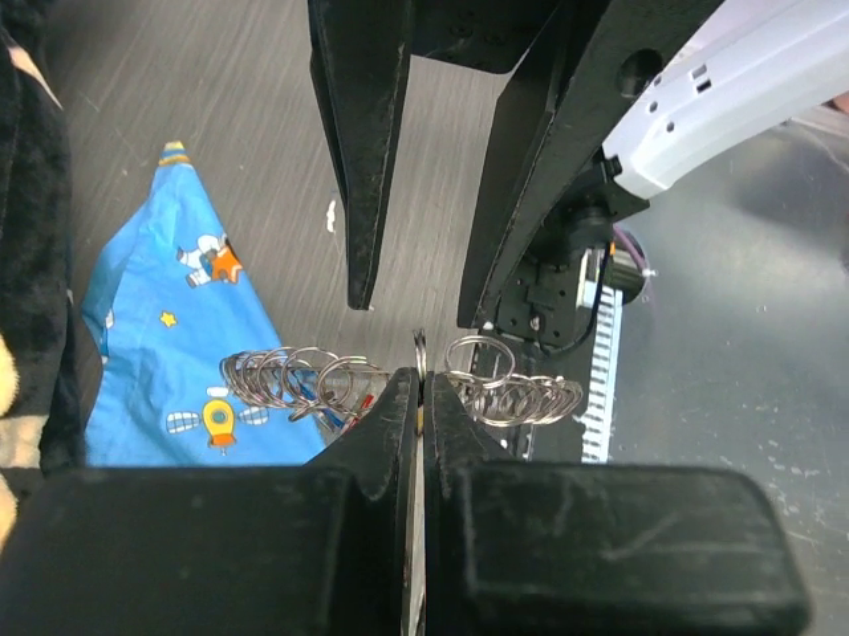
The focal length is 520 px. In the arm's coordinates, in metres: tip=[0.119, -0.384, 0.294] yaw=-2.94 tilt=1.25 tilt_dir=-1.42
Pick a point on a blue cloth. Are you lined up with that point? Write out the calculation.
Blue cloth: pixel (173, 305)
Spot straight below the gripper: (364, 464)
Offset right in the image ≈ -0.152 m
Offset up in the image ≈ 0.111 m
Image right, in the arm's axes = (cos(yaw), sin(yaw)) = (cos(-2.94), sin(-2.94)) = (-0.980, -0.200)
Image up, in the arm's axes = (-sin(yaw), cos(yaw)) = (0.200, -0.980)
Move = offset right · image right + offset up · image up = -0.152 · (-0.980, -0.200) + 0.111 · (0.200, -0.980) = (0.171, -0.078) m
New position = tip + move = (0.119, -0.384) + (0.171, -0.078) = (0.290, -0.462) m
Distance to move = √(0.171² + (-0.078)²) = 0.188 m
Lined up (within 0.02 m)? 0.188 ≥ 0.02, so no
